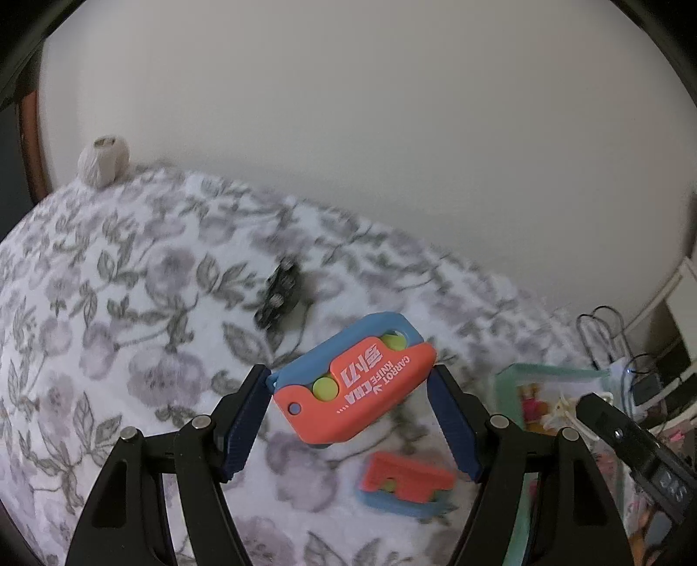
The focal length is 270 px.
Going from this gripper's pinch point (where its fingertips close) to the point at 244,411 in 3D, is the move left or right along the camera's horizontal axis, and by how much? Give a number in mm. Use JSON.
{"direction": "left", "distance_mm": 36}

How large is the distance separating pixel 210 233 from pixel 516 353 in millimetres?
399

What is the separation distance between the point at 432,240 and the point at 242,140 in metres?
0.35

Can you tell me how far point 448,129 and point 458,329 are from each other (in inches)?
10.23

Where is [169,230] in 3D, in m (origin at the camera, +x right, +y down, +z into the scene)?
(-0.226, -0.088, 0.278)

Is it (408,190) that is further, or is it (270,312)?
(408,190)

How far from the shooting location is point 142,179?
0.34m

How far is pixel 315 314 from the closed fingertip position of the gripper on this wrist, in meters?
0.13

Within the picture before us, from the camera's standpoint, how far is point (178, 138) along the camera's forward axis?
36.8 cm

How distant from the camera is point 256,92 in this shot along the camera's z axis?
11.83 inches

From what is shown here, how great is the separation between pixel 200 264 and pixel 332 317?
0.15 metres

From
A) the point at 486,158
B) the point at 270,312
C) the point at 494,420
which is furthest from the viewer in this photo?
the point at 486,158

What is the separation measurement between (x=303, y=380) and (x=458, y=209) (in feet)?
1.16

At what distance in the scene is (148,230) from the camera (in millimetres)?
269

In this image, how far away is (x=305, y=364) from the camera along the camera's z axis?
0.357 feet

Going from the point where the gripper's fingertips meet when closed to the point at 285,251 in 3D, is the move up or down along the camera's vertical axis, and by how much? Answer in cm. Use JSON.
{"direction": "up", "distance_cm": 8.9}

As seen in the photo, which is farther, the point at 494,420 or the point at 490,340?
the point at 490,340

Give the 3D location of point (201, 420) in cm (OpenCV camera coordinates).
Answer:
(-4.9, 4.1, 7.5)

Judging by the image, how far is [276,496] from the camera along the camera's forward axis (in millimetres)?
144

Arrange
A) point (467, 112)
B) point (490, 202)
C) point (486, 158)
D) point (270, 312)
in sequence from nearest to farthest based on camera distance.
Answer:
1. point (270, 312)
2. point (467, 112)
3. point (486, 158)
4. point (490, 202)

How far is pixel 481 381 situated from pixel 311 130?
15.35 inches

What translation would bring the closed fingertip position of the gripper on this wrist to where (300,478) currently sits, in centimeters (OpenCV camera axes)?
(-3.3, 9.2, 2.6)

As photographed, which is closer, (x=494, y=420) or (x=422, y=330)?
(x=494, y=420)

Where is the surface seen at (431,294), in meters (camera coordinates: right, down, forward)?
(0.098, -0.006, 0.304)

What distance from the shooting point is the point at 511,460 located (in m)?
0.06

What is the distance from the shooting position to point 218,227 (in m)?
0.30

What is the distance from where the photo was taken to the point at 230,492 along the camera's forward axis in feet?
0.45
